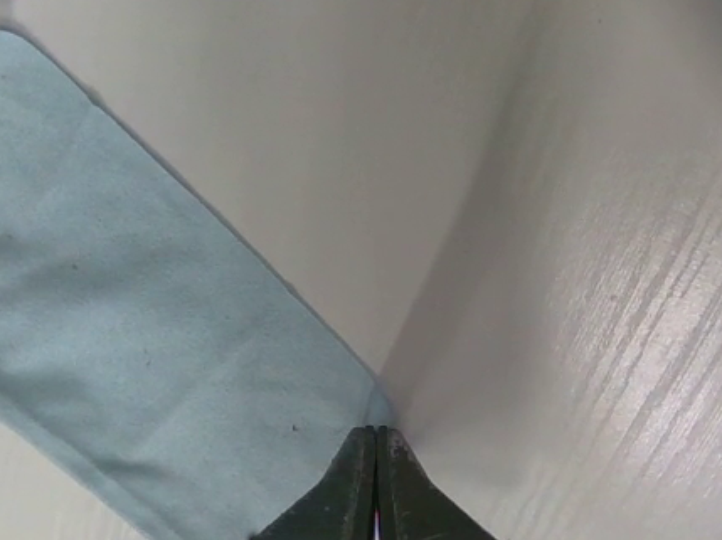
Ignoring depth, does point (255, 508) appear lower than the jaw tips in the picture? Yes.
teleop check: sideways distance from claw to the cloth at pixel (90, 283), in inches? Measured left/right from the fingertips, the cloth at pixel (90, 283) sits 2.7 inches to the left.
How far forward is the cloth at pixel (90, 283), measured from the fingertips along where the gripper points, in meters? The cloth at pixel (90, 283) lies ahead of the gripper tips, along the gripper axis, by 0.037 meters.
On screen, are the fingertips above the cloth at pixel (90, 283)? No.
